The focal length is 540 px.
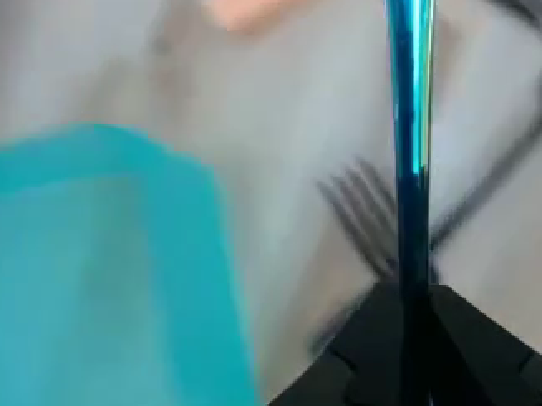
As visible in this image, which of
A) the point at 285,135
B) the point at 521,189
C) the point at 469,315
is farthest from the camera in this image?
the point at 285,135

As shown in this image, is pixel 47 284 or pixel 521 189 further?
pixel 47 284

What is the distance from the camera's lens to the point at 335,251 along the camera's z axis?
0.763 ft

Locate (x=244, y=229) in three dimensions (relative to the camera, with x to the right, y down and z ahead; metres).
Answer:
(-0.011, 0.012, 0.248)

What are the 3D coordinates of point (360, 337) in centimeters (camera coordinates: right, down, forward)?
(1.3, 2.0, 7.8)

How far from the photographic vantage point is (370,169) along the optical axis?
225mm

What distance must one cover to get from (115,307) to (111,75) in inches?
4.34

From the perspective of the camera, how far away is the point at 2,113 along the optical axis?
29.5 cm

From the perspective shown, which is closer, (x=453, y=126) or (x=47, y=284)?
(x=453, y=126)

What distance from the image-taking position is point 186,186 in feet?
0.84

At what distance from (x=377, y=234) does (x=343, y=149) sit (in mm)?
39

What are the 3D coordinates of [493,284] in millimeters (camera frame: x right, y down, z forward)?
(91, 34, 209)

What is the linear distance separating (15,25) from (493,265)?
0.26m

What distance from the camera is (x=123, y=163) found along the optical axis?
268 mm

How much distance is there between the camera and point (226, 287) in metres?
0.25

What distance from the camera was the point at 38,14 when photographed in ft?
0.93

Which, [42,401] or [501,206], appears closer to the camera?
[501,206]

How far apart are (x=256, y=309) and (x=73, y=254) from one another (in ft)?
0.32

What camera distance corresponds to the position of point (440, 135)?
0.701ft

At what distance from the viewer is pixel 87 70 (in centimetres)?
27.5

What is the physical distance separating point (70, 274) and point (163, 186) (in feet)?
0.22

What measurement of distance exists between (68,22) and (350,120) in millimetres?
147

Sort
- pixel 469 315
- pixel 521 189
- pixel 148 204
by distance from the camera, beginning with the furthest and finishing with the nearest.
pixel 148 204 → pixel 521 189 → pixel 469 315
